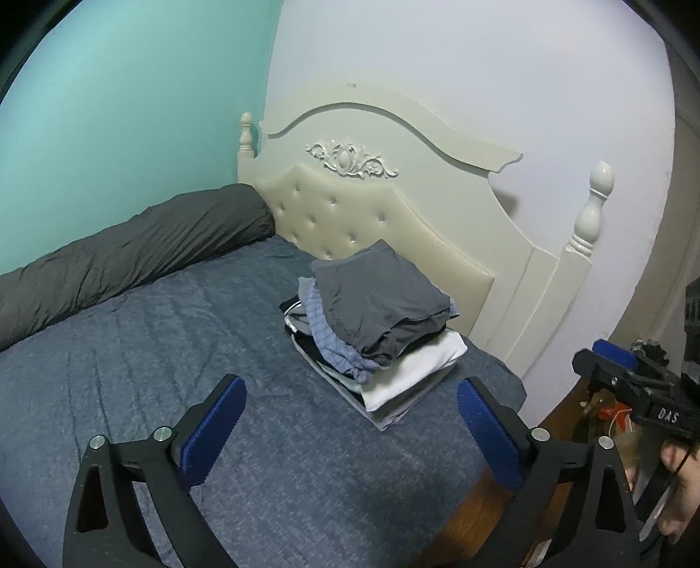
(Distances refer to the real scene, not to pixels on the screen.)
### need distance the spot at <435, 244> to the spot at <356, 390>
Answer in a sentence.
It comes to 40.7 cm.

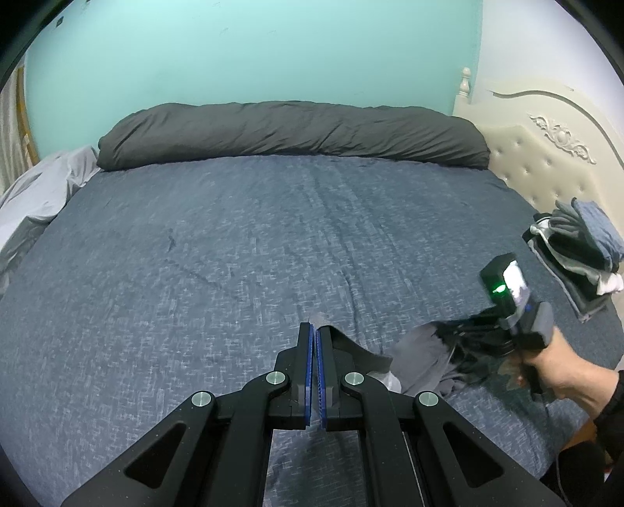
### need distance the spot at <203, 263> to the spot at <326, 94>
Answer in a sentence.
It comes to 100.5 cm.

